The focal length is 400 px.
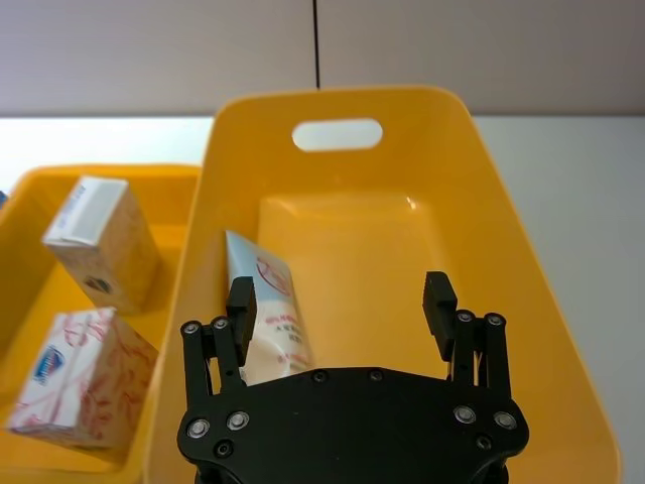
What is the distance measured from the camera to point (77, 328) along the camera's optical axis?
0.21m

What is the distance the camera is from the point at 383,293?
1.142 feet

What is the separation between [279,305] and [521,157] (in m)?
0.33

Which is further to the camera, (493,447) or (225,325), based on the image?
(225,325)

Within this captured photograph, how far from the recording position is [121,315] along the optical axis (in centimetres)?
33.5

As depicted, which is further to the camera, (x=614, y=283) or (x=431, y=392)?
(x=614, y=283)

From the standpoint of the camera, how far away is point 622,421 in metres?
0.28

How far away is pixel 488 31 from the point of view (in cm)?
39.9

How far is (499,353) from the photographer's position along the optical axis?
140mm

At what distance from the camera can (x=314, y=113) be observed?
329 millimetres

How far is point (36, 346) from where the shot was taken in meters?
0.32

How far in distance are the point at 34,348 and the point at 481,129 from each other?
500 mm

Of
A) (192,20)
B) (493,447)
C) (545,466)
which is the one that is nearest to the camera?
(493,447)

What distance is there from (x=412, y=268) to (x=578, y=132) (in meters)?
0.29

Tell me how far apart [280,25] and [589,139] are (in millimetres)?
378

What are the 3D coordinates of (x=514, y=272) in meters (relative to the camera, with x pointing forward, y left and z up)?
(0.248, -0.119, -0.020)

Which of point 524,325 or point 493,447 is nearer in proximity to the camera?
point 493,447

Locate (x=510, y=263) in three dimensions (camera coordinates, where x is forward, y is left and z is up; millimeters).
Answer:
(253, -119, -15)

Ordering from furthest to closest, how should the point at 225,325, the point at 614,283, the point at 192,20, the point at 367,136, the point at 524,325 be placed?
1. the point at 367,136
2. the point at 192,20
3. the point at 614,283
4. the point at 524,325
5. the point at 225,325

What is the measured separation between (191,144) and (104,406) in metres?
0.35

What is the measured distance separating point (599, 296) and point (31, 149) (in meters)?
0.63

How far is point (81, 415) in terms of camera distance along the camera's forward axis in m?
0.19

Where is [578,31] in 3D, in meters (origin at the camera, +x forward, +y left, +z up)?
(0.396, -0.257, 0.211)
